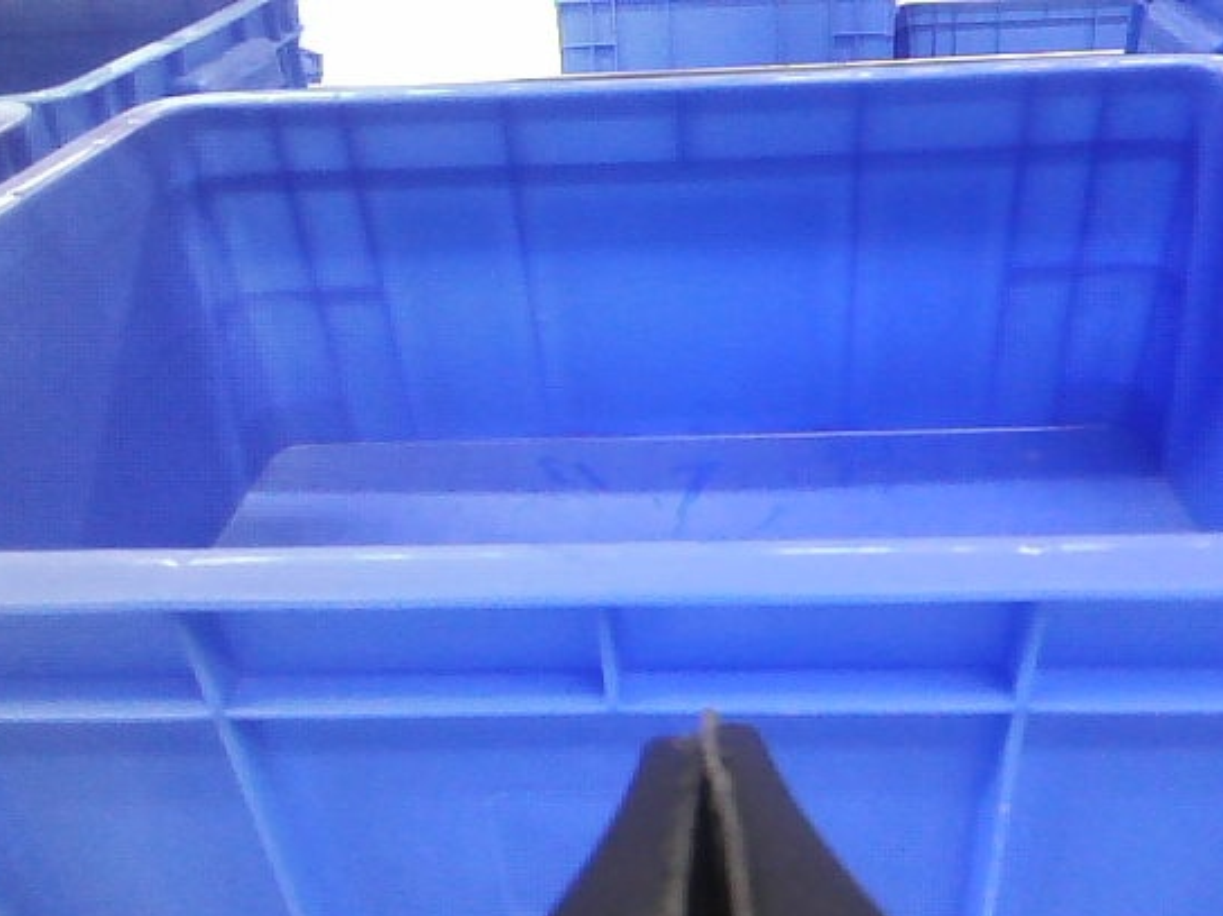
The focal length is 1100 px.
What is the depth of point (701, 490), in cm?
48.1
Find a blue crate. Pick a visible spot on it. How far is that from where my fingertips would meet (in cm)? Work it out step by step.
Where the fingertips would meet: pixel (710, 816), depth ≈ 11.7 cm
Blue crate: pixel (647, 39), depth ≈ 141.6 cm
Ahead = object depth - fingertip depth = 141.6 - 11.7 = 129.9 cm
Right of the fingertips ≈ -4.7 cm
Down from the fingertips ≈ -63.5 cm
Straight-line distance = √(ahead² + right² + down²) = √(129.9² + (-4.7)² + (-63.5)²) = 144.7 cm
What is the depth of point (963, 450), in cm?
49.7
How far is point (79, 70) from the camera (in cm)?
76.1
